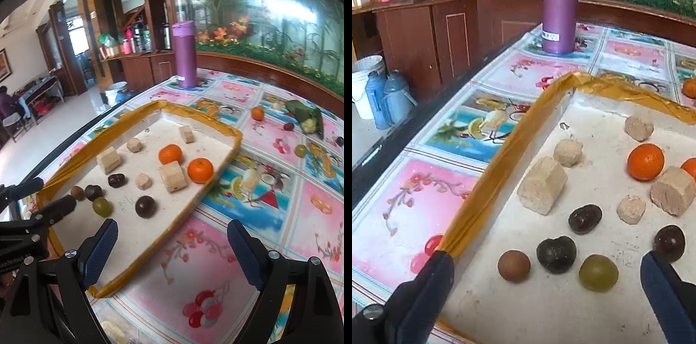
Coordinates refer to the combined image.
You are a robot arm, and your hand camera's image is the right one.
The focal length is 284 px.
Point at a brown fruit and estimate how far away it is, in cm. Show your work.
Position in the image: (514, 266)
Edges: (497, 267), (531, 267)
Apparent size = 531 - 497 = 34 px
True size: about 2.1 cm
Depth = focal length * true size / apparent size = 284 * 2.1 / 34 = 17.5 cm
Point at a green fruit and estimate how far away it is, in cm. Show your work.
Position in the image: (598, 273)
Edges: (589, 290), (608, 258)
Apparent size = sqrt((608 - 589)^2 + (290 - 258)^2) = 37 px
True size: about 2.4 cm
Depth = focal length * true size / apparent size = 284 * 2.4 / 37 = 18.4 cm
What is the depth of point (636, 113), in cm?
31.7
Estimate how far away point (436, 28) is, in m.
1.234
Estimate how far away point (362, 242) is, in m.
0.194
